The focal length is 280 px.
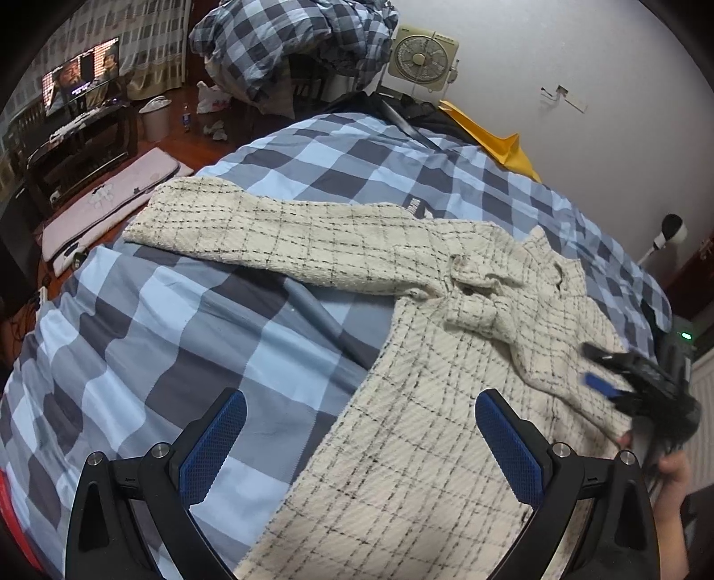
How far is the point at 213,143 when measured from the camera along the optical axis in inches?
50.21

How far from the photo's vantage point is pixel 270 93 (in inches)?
35.63

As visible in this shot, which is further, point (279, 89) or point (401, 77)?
point (401, 77)

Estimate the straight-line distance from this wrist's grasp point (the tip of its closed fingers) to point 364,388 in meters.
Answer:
0.112

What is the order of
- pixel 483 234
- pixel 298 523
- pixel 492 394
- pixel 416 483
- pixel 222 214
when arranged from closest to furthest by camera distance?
pixel 492 394
pixel 298 523
pixel 416 483
pixel 222 214
pixel 483 234

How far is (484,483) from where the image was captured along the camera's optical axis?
0.714 feet

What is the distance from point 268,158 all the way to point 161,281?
1.054 feet

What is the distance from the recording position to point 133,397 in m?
0.187

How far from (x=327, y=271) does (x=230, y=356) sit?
131 mm

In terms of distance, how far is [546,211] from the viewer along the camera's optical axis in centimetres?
58.1

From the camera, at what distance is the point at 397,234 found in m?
0.363

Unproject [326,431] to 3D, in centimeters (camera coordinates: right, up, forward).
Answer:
(-3.2, -11.0, 22.8)

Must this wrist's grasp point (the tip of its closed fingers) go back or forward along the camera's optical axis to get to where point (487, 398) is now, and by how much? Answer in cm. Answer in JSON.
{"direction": "back", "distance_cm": 2.8}

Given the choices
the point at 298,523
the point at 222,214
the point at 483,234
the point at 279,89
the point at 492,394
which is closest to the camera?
the point at 492,394

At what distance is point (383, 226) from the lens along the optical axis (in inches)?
14.42

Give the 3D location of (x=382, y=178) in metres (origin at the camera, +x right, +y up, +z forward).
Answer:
(0.038, 0.246, 0.473)

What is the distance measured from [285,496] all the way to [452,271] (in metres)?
0.315

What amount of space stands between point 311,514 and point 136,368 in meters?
0.217

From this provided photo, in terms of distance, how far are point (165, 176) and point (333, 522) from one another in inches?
57.82

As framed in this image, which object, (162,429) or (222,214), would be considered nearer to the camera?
(162,429)

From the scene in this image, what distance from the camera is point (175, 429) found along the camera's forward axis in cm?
18.8

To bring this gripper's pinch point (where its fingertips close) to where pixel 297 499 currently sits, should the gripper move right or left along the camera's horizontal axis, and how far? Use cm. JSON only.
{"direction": "left", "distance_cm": 5.2}

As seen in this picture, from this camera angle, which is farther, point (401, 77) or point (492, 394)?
point (401, 77)

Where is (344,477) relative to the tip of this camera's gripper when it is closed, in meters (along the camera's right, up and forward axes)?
(-0.014, -0.103, 0.065)

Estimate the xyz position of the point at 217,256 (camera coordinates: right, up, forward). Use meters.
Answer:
(-0.167, 0.061, 0.283)

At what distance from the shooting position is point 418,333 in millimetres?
286

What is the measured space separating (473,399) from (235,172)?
1.626ft
